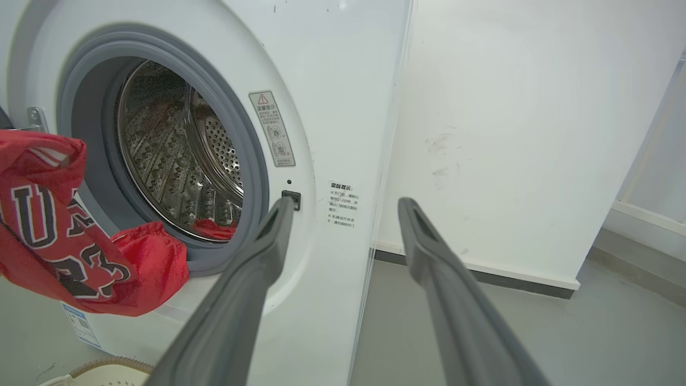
<question>Which is more close to camera, the spot at (298, 363) or the spot at (587, 144)?</question>
<answer>the spot at (298, 363)</answer>
<question>How far back from the spot at (356, 55) is the spot at (591, 197) along the optical axis?</question>
<answer>~54.7 cm</answer>
<question>Estimate the true distance between the spot at (587, 144) and the spot at (298, 363).</question>
<answer>~92.0 cm</answer>
<question>Could you work out the distance between the spot at (591, 197) and the spot at (472, 256)?</question>
<answer>~39.0 cm</answer>
<question>Checking: how far is the spot at (341, 202) from my camera right now?</question>
<answer>~27.4 cm</answer>
<question>Tell me the distance from the viewpoint to the spot at (472, 256).</question>
<answer>~91.3 cm</answer>
<question>From the camera, how far is the spot at (608, 108)?</question>
<answer>~68.6 cm</answer>
